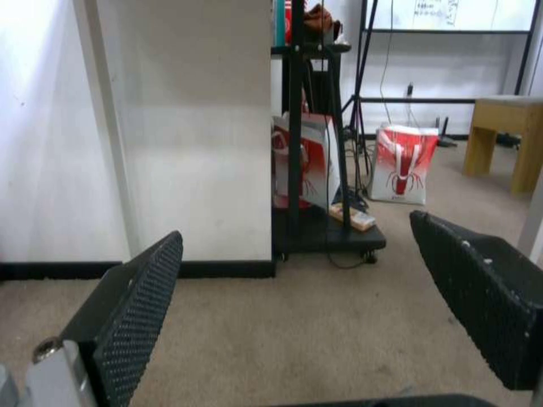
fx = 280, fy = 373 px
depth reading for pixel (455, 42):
2.64 m.
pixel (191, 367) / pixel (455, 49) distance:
3.14 m.
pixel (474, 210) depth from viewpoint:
1.41 m.
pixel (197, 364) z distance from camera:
0.64 m.
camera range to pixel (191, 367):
0.63 m.
